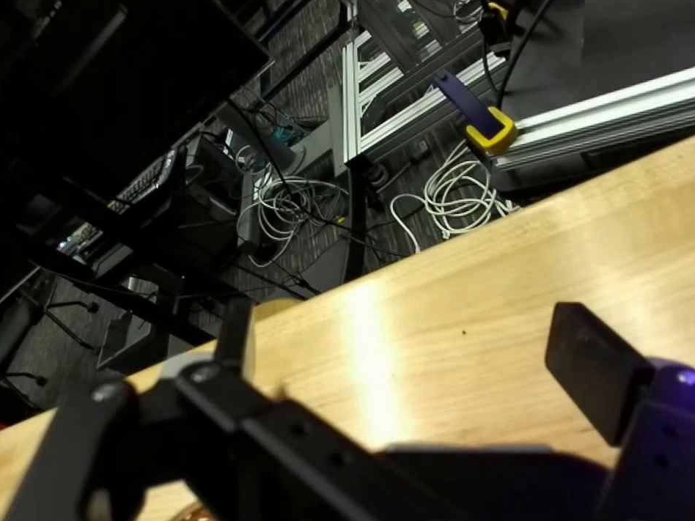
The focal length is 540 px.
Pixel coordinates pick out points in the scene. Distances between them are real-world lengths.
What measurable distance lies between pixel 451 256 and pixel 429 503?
219 mm

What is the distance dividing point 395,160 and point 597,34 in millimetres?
1498

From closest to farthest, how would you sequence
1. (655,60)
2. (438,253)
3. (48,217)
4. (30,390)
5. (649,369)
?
1. (649,369)
2. (438,253)
3. (655,60)
4. (48,217)
5. (30,390)

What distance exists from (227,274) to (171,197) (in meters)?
0.87

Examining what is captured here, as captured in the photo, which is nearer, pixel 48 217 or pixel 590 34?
pixel 590 34

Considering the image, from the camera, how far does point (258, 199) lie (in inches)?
85.16

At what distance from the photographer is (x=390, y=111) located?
2032mm

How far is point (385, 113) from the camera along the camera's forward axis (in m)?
2.02

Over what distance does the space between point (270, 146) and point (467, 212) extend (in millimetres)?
884

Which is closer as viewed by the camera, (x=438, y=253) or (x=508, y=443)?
(x=508, y=443)

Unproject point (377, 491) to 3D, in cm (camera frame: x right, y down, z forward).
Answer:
(0.4, 3.2, 7.4)

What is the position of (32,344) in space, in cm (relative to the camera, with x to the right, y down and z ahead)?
(-203.4, 54.1, 332.6)

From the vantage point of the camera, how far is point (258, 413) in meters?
0.09

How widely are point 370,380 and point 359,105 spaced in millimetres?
1868

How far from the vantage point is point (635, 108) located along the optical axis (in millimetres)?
364

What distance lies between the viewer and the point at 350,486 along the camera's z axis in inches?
3.02

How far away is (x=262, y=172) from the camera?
7.447ft

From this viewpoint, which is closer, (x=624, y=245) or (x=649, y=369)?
(x=649, y=369)

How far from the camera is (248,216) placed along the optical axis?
7.058ft

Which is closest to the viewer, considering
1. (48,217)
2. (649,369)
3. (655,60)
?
(649,369)

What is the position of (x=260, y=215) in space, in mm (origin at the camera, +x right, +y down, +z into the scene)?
(-352, -184, 2150)

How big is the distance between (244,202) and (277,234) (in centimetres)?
25.9

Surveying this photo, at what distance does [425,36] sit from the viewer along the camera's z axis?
1.77m
